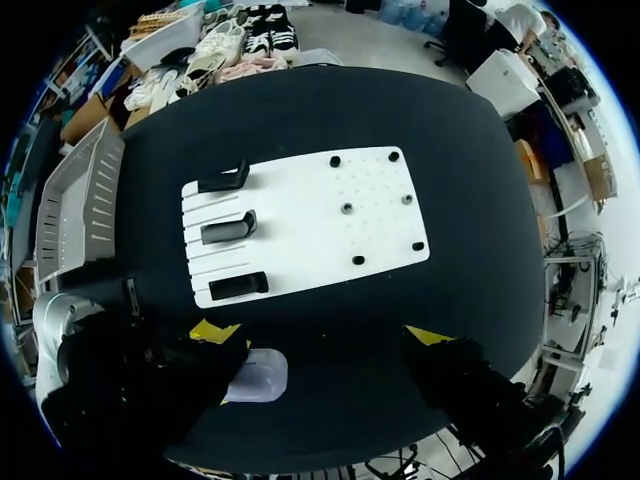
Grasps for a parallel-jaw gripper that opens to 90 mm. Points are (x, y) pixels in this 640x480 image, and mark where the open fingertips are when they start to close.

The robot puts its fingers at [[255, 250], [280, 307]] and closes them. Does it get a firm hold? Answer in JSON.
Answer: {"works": true}

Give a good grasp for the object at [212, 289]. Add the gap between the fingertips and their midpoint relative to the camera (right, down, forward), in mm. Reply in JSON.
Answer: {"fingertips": [[238, 265], [247, 303]], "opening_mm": 43, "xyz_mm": [-90, 37, 218]}

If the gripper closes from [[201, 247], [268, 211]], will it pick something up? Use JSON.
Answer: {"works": true}

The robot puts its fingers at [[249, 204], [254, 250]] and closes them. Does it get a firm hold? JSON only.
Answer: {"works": true}

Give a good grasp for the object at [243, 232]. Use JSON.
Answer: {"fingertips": [[230, 213], [237, 251]]}

